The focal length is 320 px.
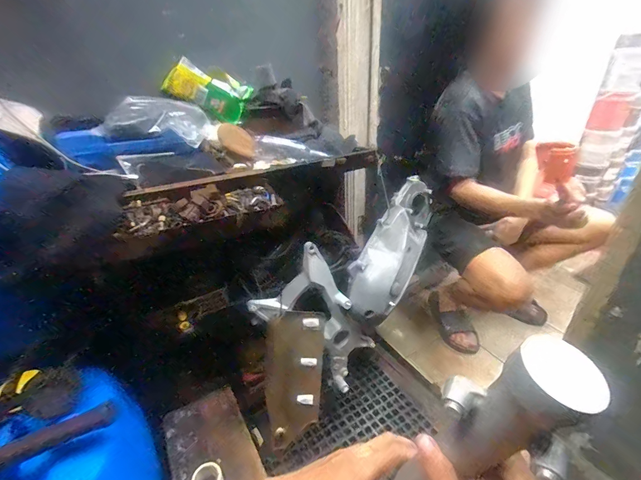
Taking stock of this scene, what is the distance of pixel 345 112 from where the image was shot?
3.208 ft

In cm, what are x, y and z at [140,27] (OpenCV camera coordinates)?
(-35.0, -41.4, 62.2)

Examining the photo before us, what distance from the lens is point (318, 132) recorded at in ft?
2.769

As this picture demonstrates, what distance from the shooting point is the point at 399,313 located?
4.369 ft

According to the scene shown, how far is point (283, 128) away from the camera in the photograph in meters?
0.846

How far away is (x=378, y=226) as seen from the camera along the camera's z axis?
2.803 ft

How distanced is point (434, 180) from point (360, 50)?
0.452 metres

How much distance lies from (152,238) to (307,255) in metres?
0.367

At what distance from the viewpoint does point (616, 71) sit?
1.534 meters

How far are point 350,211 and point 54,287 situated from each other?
85.0 cm

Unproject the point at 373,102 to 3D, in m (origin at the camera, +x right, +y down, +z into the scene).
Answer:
(0.166, -0.429, 0.997)

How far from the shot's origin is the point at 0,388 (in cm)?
49.6

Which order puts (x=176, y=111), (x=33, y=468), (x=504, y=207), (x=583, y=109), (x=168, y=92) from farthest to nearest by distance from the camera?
(x=583, y=109) → (x=504, y=207) → (x=168, y=92) → (x=176, y=111) → (x=33, y=468)

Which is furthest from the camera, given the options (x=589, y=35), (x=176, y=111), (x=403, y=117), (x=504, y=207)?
(x=589, y=35)

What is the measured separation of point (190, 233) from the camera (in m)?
0.540

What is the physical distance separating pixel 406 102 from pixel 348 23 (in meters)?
0.287

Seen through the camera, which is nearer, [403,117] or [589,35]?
[403,117]

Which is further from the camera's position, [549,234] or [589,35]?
[589,35]

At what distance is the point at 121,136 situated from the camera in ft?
2.145

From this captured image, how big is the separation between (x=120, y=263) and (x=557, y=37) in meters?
2.101

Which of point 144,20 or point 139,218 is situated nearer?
point 139,218

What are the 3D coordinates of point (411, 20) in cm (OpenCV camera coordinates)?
(25.9, -62.5, 90.7)

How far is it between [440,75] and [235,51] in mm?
604
